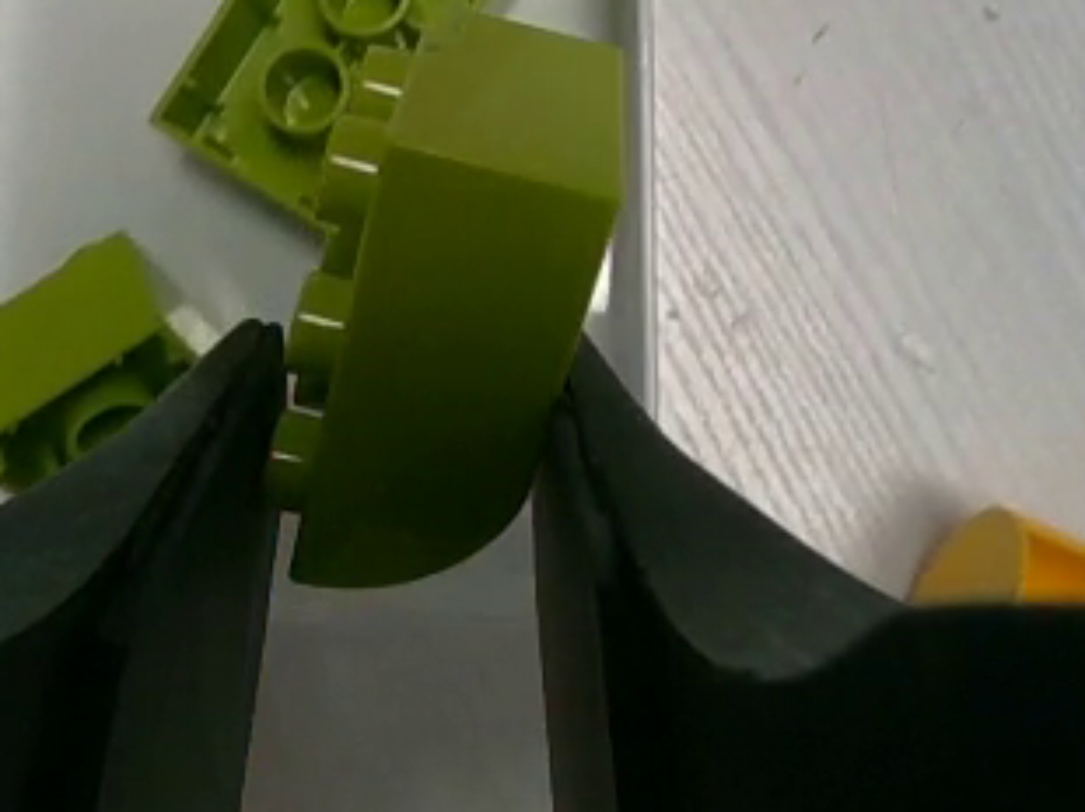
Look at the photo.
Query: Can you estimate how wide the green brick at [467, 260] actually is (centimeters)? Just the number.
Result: 2.4
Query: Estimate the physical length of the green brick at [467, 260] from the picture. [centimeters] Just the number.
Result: 5.8
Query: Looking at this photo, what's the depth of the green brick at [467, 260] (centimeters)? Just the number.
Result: 11.1
